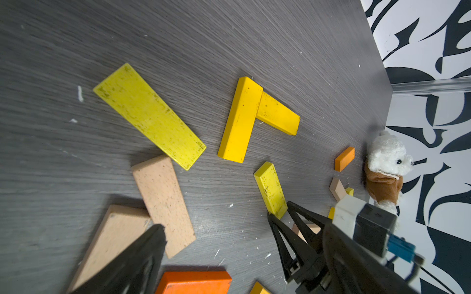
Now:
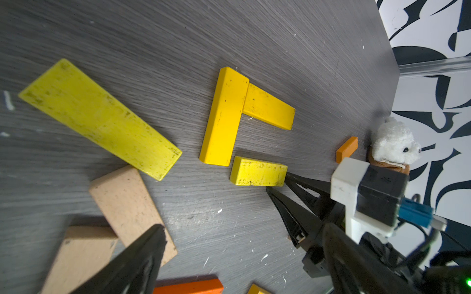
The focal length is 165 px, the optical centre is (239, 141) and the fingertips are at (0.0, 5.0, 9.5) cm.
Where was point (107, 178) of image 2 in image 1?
[147, 164]
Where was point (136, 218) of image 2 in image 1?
[166, 201]
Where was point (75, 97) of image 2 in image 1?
[132, 94]
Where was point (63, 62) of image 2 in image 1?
[126, 65]
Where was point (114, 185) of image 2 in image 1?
[152, 170]
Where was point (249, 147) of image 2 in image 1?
[259, 148]
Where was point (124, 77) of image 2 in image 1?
[164, 80]
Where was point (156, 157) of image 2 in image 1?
[186, 149]
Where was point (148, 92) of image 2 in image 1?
[181, 94]
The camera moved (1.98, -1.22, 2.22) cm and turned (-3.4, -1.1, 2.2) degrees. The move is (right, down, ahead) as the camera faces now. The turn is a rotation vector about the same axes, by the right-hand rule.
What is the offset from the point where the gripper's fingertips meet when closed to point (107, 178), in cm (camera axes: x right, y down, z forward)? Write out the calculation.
Same point in image 1: (147, 164)
Lens distortion: small
With the camera's turn undone = (147, 164) rotated by (3.4, 1.1, -2.2) degrees = (152, 157)
Disparity in x = 152 - 107 = 45 px
Pixels from centre = 152 - 239 = -87 px
Depth = (focal length * move right - pixels from centre * move ahead) / disparity = (165 * 1.98 - (-87) * 2.22) / 45 = (326.7 - (-193.14)) / 45 = 519.84 / 45 = 11.6 cm
Right of the camera ~ -9.4 cm
Down from the camera ~ 2.5 cm
From the fingertips = (right, down, depth) - fingertips = (-9.4, 2.5, 11.6) - (0.0, 5.0, 9.5) = (-9.4, -2.5, 2.1) cm
Between the fingers? no
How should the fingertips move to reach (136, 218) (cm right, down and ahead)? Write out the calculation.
Same point in image 1: (166, 201)
Lens distortion: small
With the camera's turn undone = (166, 201) rotated by (3.4, 1.1, -2.2) degrees = (173, 192)
Disparity in x = 173 - 136 = 37 px
Pixels from centre = 173 - 239 = -66 px
Depth = (focal length * move right - pixels from centre * move ahead) / disparity = (165 * 1.98 - (-66) * 2.22) / 37 = (326.7 - (-146.52)) / 37 = 473.22 / 37 = 12.8 cm
Right of the camera ~ -8.0 cm
Down from the camera ~ 5.6 cm
From the fingertips = (right, down, depth) - fingertips = (-8.0, 5.6, 12.8) - (0.0, 5.0, 9.5) = (-8.0, 0.6, 3.3) cm
Between the fingers? no
